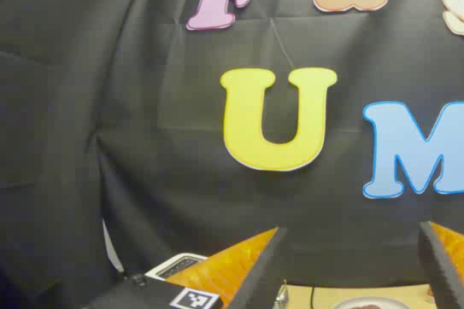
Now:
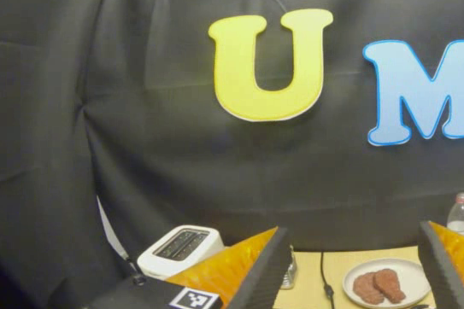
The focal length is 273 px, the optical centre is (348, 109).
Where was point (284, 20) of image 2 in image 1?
[291, 77]
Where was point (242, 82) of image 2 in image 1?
[249, 132]
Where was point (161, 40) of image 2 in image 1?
[176, 82]
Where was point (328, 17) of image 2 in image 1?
[332, 77]
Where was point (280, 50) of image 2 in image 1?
[286, 105]
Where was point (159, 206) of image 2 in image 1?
[163, 234]
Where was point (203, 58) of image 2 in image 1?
[215, 104]
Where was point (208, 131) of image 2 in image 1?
[216, 172]
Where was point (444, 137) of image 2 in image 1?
[435, 193]
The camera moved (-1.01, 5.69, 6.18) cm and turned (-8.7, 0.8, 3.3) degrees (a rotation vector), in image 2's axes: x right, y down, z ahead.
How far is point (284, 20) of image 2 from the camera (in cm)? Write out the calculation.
Same point in image 1: (291, 77)
Lens distortion: too large to triangulate
Estimated depth ≈ 70.2 cm
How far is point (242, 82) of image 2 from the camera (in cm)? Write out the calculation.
Same point in image 1: (249, 132)
Lens distortion: too large to triangulate
Estimated depth ≈ 68.8 cm
